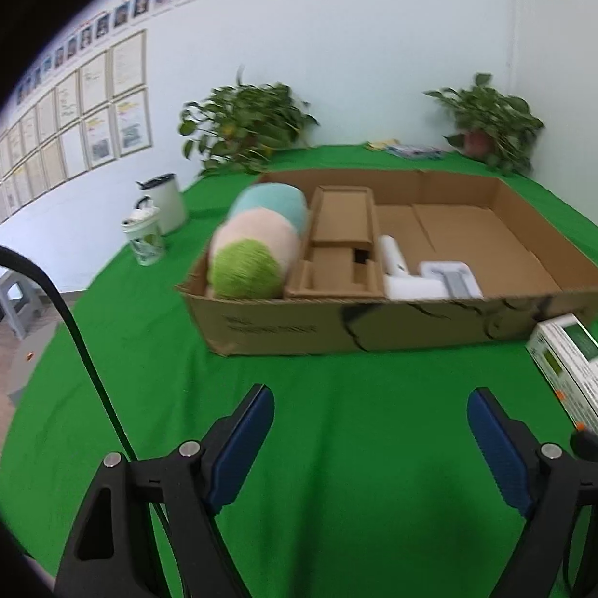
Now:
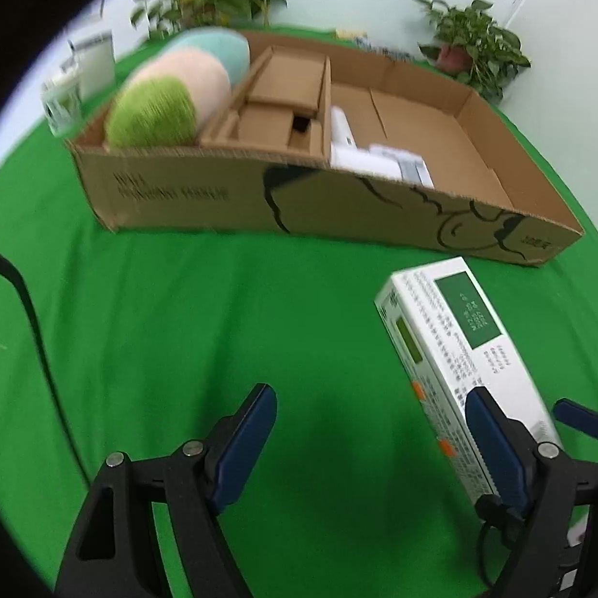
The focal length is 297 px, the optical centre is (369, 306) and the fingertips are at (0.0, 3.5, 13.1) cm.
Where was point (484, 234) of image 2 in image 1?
[523, 320]
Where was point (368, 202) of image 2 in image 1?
[422, 320]
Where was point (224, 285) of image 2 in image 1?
[322, 396]
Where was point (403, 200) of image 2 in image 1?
[448, 312]
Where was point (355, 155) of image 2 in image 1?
[406, 282]
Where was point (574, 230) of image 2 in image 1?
out of view
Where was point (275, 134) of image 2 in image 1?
[342, 272]
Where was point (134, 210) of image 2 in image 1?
[241, 341]
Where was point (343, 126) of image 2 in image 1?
[394, 252]
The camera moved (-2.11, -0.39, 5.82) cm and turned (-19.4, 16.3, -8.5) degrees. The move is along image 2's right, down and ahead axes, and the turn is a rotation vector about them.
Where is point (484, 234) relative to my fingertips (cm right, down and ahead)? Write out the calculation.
Same point in image 1: (523, 320)
Lens distortion: too large to triangulate
Estimated depth ≈ 23.4 cm
Right of the camera ≈ 9.8 cm
Down from the camera ≈ -6.1 cm
From the fingertips = (right, down, depth) − fingertips = (9.8, -6.1, 23.4) − (0.0, 3.5, 13.1) = (9.8, -9.6, 10.3) cm
If I closed now, would that point be between the fingertips? no
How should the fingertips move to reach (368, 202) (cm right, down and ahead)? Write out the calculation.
Same point in image 1: (422, 320)
Lens distortion: small
With the camera's turn undone = (422, 320) rotated by (19.4, -16.3, 8.5) degrees = (342, 219)
Shift in x = 342 − 368 = -26 px
Pixels from centre = 342 − 369 = -27 px
Depth = (focal length × move right − pixels from centre × move ahead) ÷ shift = (297 × (-2.11) − (-27) × 5.82) ÷ (-26) = (-626.67 − (-157.14)) ÷ (-26) = -469.53 ÷ (-26) = 18.1 cm
Right of the camera ≈ -0.1 cm
Down from the camera ≈ -6.6 cm
From the fingertips = (right, down, depth) − fingertips = (-0.1, -6.6, 18.1) − (0.0, 3.5, 13.1) = (-0.1, -10.1, 5.0) cm
If I closed now, would that point be between the fingertips? no
